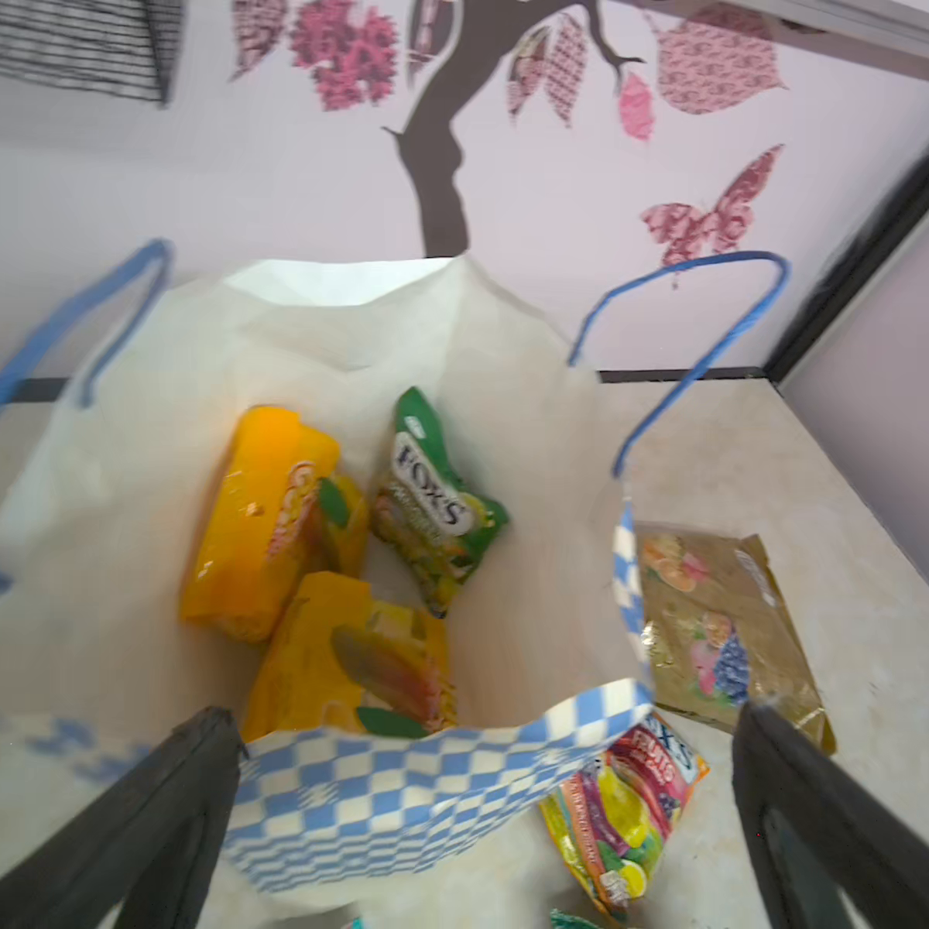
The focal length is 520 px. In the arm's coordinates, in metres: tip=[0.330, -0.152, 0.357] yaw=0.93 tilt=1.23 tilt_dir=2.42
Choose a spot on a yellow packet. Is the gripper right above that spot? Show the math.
Yellow packet: at (354, 672)
Going straight down, the gripper lands at: (378, 879)
Offset right in the image ≈ -0.025 m
Offset up in the image ≈ 0.101 m
Image right, in the arm's axes = (cos(yaw), sin(yaw)) = (cos(0.93), sin(0.93)) = (0.598, 0.802)
Image up, in the arm's axes = (-sin(yaw), cos(yaw)) = (-0.802, 0.598)
Move = offset right · image right + offset up · image up = -0.025 · (0.598, 0.802) + 0.101 · (-0.802, 0.598) = (-0.096, 0.040) m
Goal = tip + move = (0.330, -0.152) + (-0.096, 0.040) = (0.234, -0.112) m
Distance to move = √((-0.096)² + 0.040²) = 0.104 m
Lined up (within 0.02 m)? 0.104 ≥ 0.02, so no
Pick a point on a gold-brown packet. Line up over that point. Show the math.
Gold-brown packet: at (721, 640)
Going straight down, the gripper lands at: (378, 879)
Offset right in the image ≈ 0.263 m
Offset up in the image ≈ 0.150 m
Image right, in the arm's axes = (cos(yaw), sin(yaw)) = (cos(0.93), sin(0.93)) = (0.598, 0.802)
Image up, in the arm's axes = (-sin(yaw), cos(yaw)) = (-0.802, 0.598)
Move = offset right · image right + offset up · image up = 0.263 · (0.598, 0.802) + 0.150 · (-0.802, 0.598) = (0.037, 0.301) m
Goal = tip + move = (0.330, -0.152) + (0.037, 0.301) = (0.367, 0.149) m
Distance to move = √(0.037² + 0.301²) = 0.303 m
Lined up before moving (within 0.02 m)? 0.303 ≥ 0.02, so no
